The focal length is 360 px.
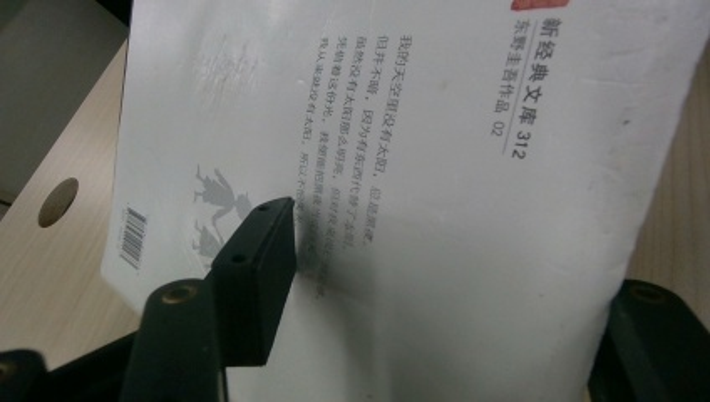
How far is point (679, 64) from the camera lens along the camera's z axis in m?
0.061

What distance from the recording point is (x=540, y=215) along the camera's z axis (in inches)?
2.64

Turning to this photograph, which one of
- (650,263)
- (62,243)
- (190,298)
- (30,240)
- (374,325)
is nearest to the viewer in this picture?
(190,298)

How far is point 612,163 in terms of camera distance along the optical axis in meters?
0.062

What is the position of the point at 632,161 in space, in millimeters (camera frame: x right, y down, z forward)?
(47, -7, 61)

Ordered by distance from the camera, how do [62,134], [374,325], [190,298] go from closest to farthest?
[190,298] → [374,325] → [62,134]

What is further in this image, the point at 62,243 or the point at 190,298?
the point at 62,243

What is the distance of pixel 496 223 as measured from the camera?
0.234ft

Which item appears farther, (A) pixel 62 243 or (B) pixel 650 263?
(A) pixel 62 243

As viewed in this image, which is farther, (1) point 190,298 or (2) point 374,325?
(2) point 374,325

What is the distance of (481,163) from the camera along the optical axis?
0.241 feet

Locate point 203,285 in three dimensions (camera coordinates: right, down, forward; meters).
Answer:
(-0.027, 0.015, 0.064)

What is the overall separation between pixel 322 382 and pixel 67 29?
1710 mm

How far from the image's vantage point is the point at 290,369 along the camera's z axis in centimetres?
10.5

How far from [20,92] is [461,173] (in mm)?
1650

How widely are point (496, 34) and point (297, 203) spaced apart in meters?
0.063

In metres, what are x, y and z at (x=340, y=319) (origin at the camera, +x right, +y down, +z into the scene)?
(-0.004, 0.031, 0.095)

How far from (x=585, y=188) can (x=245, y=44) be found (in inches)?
4.13

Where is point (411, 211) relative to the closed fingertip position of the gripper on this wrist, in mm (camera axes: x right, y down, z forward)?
(3, -5, -32)

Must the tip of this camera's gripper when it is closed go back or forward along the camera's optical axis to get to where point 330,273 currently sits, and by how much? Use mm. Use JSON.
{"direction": "back", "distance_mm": 19}

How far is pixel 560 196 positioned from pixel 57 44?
5.648 feet

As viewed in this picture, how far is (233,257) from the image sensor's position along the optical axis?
6.9 centimetres

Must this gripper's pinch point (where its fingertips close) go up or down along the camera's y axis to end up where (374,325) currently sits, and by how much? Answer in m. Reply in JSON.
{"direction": "down", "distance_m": 0.023}

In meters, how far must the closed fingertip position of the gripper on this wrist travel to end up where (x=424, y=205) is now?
0.035

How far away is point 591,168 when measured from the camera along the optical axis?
0.207ft

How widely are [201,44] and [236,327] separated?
11.3 cm

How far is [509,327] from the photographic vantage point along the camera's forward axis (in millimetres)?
70
